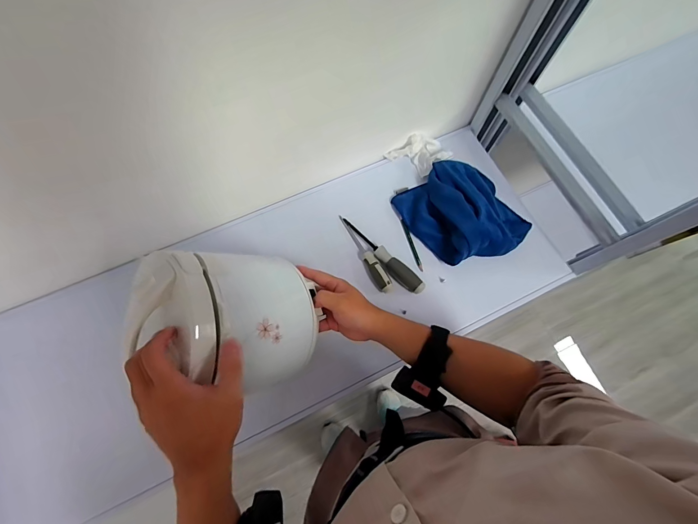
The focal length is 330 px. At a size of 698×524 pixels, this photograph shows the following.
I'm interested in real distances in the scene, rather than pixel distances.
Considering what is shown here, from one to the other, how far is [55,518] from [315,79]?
101.7cm

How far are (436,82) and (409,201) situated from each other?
250 millimetres

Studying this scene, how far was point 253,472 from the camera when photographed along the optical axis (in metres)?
1.327

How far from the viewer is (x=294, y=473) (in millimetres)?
1398

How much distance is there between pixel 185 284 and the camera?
36.5 centimetres

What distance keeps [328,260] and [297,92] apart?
1.301ft

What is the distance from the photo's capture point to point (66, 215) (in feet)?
2.348

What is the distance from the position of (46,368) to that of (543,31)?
3.838 feet

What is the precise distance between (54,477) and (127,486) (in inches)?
5.98

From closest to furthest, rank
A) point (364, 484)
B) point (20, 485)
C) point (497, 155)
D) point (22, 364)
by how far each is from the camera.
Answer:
1. point (364, 484)
2. point (20, 485)
3. point (22, 364)
4. point (497, 155)

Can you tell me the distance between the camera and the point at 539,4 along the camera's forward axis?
52.3cm

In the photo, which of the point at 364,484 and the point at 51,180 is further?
the point at 51,180

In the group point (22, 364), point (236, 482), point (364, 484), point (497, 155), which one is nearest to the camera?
point (364, 484)

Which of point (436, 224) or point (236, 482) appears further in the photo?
point (236, 482)

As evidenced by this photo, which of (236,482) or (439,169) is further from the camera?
(236,482)

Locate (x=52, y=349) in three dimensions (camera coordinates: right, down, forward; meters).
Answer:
(-0.654, 0.192, 0.730)

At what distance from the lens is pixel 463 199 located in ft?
2.138

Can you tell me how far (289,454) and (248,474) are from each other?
17.5 cm

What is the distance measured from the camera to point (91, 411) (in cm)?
74.9

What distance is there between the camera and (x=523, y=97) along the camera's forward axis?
706 millimetres

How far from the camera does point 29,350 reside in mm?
694

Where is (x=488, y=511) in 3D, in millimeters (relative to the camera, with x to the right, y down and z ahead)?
(102, 182, 241)

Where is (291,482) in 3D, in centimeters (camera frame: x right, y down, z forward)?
(-24.1, 92.2, 138.5)
